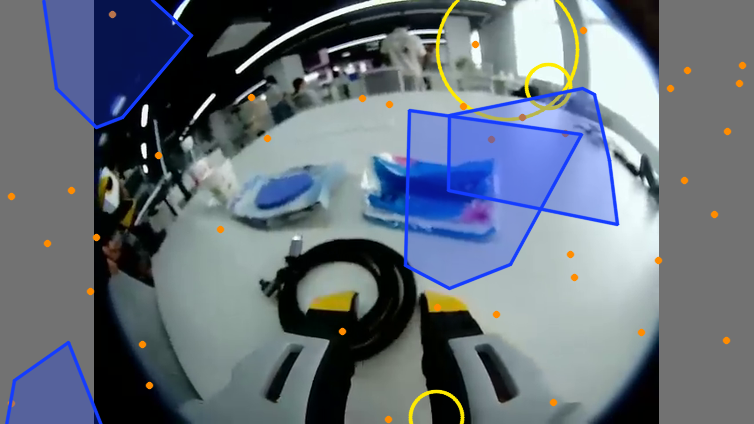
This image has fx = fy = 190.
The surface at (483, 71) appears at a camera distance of 6.5 feet.
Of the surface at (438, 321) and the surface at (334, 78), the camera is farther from the surface at (334, 78).
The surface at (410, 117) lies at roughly 1.4 feet from the camera.
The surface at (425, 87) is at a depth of 8.0 feet.
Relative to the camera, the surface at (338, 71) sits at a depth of 9.4 feet.
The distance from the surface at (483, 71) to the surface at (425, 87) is 3.3 feet.
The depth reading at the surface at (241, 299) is 0.4 feet.
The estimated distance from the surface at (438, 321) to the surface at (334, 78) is 12.9 feet.
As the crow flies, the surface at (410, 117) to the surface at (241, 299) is 1.6 feet.
